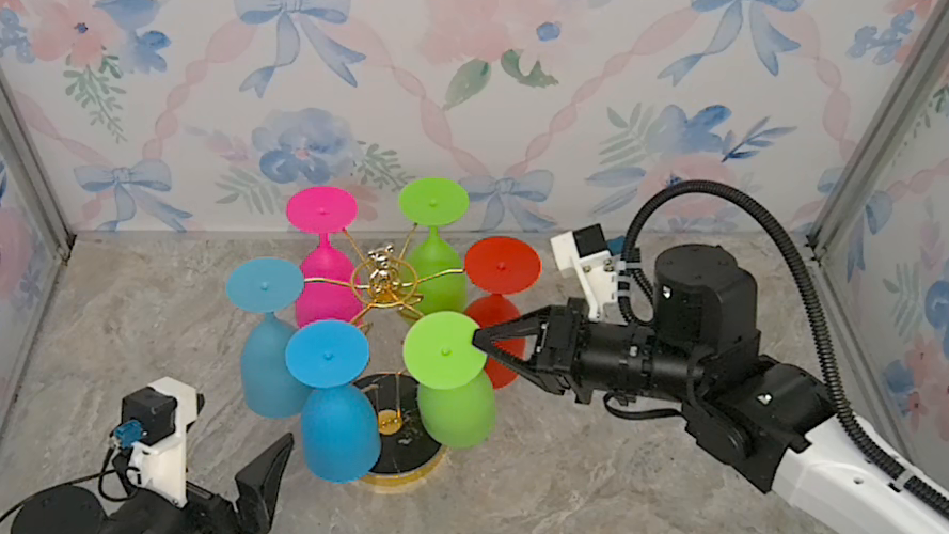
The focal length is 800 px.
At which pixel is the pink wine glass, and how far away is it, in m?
(330, 287), 0.776 m
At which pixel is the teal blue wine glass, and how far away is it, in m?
(266, 286), 0.772 m
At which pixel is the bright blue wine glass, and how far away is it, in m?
(341, 425), 0.774 m
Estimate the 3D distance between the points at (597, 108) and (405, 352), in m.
0.567
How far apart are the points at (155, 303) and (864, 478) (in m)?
0.924
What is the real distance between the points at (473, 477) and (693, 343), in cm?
45.2
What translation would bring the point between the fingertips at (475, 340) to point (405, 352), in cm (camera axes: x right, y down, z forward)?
-6.3, 1.2, 0.6
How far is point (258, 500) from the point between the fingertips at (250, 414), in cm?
10.1
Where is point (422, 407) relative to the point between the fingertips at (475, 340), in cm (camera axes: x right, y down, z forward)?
-4.4, 7.0, 9.5
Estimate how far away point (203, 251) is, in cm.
121.5
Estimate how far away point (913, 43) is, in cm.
101.0
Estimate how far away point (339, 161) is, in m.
1.168
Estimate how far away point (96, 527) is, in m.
0.506
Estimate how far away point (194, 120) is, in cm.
110.7
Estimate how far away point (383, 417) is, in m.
1.006
